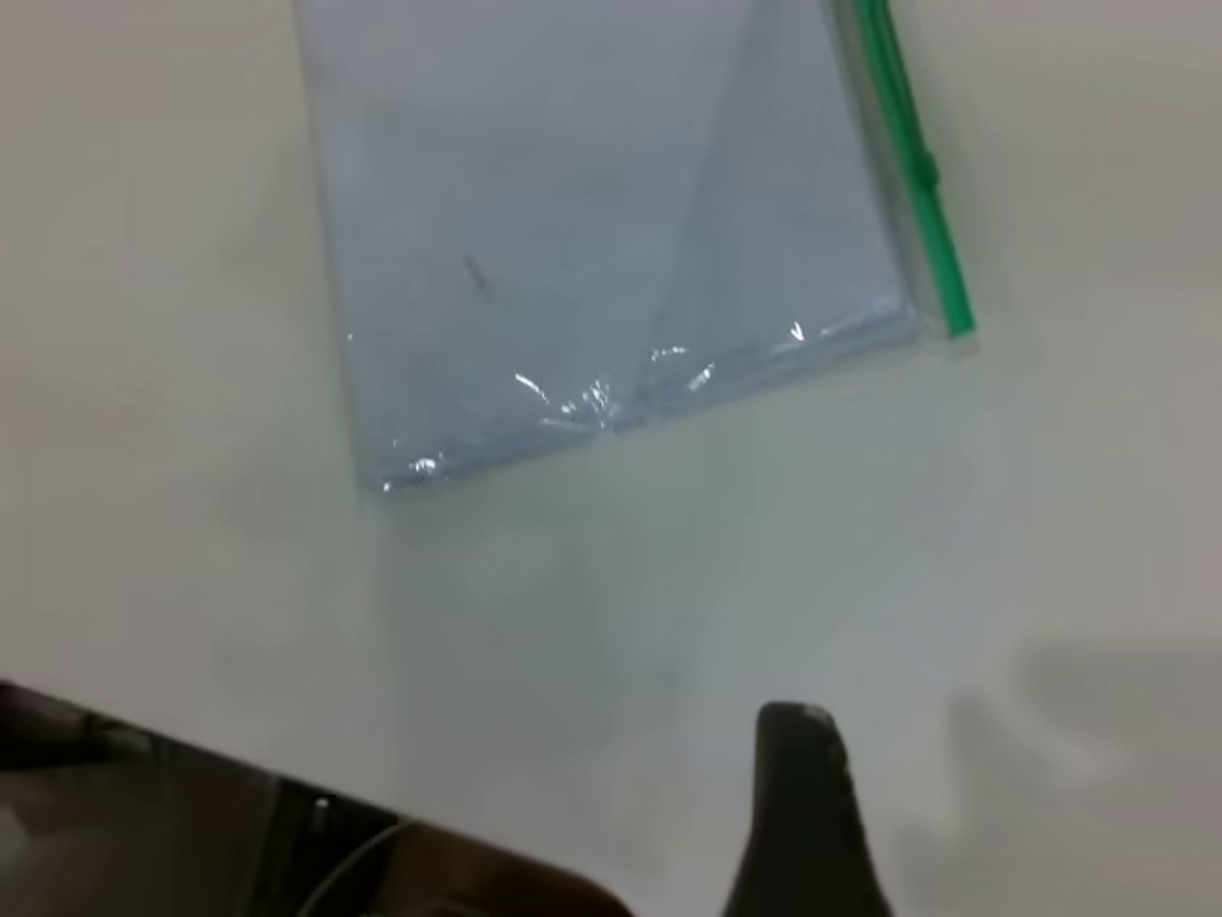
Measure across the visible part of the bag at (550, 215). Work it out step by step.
Real size ~ 21.7 cm
Edge pixels: (331, 246), (871, 172)
Apparent size = sqrt((871 - 331)**2 + (246 - 172)**2) = 545 px
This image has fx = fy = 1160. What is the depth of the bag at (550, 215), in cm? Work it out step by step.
Distance from the camera = focal length * real size / apparent size = 1160 * 21.7 / 545 = 46.2 cm
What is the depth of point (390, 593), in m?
0.447
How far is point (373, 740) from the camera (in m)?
0.439
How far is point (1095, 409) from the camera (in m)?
0.383
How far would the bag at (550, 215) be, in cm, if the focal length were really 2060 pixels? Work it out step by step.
Distance from the camera = focal length * real size / apparent size = 2060 * 21.7 / 545 = 82.0 cm
